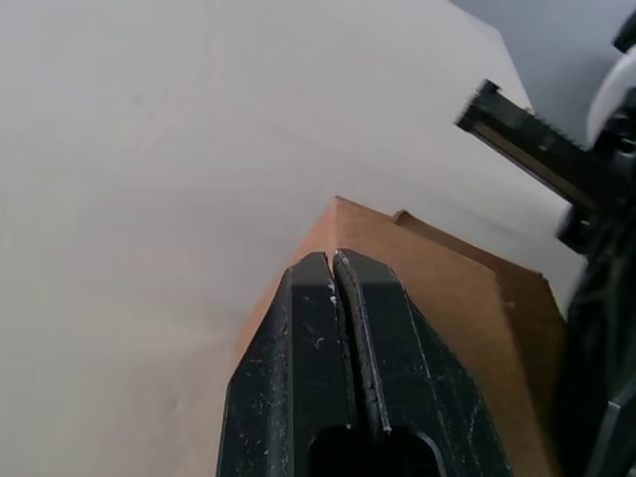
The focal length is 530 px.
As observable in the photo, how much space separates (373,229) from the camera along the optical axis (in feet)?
0.402

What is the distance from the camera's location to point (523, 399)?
0.336ft

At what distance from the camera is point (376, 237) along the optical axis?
12.1 centimetres

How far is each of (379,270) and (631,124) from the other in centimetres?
9.5

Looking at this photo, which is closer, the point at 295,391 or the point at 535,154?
the point at 295,391

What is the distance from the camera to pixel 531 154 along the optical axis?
0.140 metres

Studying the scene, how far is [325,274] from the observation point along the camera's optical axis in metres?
0.083

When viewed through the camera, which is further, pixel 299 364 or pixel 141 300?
pixel 141 300

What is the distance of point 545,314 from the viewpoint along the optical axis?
0.132 m

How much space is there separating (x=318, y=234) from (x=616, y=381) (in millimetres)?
66

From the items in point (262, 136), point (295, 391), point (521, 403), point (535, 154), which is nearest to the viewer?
point (295, 391)

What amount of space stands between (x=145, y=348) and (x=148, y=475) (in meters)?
0.032

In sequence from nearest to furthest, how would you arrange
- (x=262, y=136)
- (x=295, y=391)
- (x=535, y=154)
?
(x=295, y=391) < (x=535, y=154) < (x=262, y=136)

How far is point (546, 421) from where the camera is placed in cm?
10.4

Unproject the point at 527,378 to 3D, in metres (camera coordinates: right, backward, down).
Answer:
(0.041, -0.105, 0.027)

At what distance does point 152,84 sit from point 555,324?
17.4cm

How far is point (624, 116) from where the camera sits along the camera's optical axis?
0.136 m

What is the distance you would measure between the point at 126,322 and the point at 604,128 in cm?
13.6

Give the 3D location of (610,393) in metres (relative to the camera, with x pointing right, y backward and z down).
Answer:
(0.053, -0.099, 0.028)

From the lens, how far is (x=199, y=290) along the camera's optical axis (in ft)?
0.508

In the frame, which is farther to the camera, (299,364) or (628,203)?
(628,203)

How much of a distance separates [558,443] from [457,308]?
0.104 feet

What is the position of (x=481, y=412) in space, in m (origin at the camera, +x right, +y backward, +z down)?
(0.019, -0.063, 0.020)
